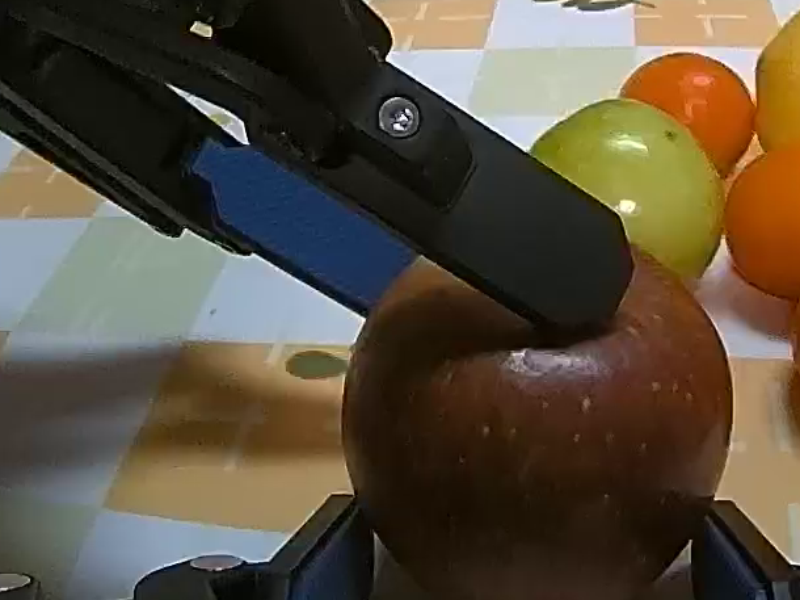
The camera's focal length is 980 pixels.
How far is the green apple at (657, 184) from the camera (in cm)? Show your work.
Actual size ~ 4.2 cm
Opposite edges: (576, 111), (719, 239)
Apparent size = sqrt((719 - 576)**2 + (239 - 111)**2) = 192 px
Depth = focal length * actual size / apparent size = 980 * 4.2 / 192 = 21.4 cm
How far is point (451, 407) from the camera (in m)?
0.116
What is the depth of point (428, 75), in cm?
33.4
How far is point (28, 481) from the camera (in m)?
0.194
